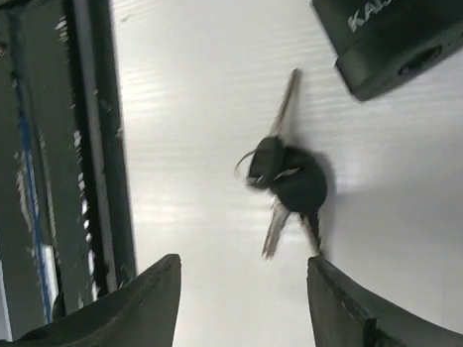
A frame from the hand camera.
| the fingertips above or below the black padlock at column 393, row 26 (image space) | below |
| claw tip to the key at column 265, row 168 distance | 60 millimeters |
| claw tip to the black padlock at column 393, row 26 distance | 107 millimeters |
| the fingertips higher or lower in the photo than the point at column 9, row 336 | higher |
